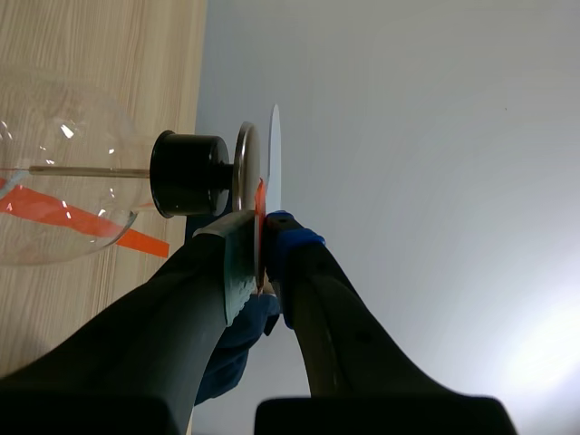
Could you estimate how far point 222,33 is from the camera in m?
0.753

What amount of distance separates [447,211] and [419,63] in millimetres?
428

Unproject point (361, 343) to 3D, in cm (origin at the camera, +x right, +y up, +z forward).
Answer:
(1.2, -2.3, 6.5)

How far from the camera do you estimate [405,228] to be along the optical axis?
1.050 meters

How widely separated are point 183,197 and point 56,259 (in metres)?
0.175

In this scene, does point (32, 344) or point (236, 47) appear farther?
point (236, 47)

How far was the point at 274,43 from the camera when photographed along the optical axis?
2.525 ft

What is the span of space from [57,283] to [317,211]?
79.2 centimetres

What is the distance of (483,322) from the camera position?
1279mm

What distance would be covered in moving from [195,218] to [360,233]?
0.597 meters

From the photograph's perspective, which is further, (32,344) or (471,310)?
(471,310)

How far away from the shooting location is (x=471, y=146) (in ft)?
3.008

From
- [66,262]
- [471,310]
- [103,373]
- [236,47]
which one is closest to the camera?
[103,373]

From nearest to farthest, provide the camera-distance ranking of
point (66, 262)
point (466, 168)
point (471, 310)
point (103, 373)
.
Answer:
point (103, 373)
point (66, 262)
point (466, 168)
point (471, 310)

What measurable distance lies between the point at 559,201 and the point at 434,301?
48.5cm

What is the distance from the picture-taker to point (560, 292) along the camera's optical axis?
3.945ft

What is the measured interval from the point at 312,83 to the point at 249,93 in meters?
0.148

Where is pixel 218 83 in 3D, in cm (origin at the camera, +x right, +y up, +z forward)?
(-17.7, 30.2, 81.1)

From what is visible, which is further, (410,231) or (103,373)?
(410,231)

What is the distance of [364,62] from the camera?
0.800 meters

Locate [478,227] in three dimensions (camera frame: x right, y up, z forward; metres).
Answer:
(0.543, -0.035, 1.051)

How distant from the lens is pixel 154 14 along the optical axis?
1.371ft

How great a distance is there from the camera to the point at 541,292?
1.201 meters
